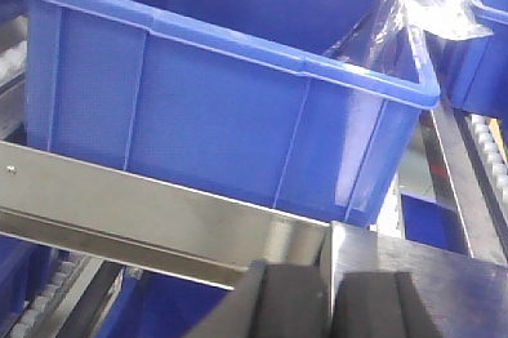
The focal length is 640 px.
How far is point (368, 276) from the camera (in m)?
0.115
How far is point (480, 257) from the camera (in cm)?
61.9
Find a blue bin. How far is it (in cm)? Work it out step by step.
Pixel: (179, 70)
Edge pixels: (32, 11), (419, 110)
Apparent size = sqrt((419 - 32)^2 + (110 - 11)^2) = 399 px
Real size ≈ 32.4 cm
Depth = focal length * real size / apparent size = 640 * 32.4 / 399 = 52.0 cm
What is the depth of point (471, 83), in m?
0.942
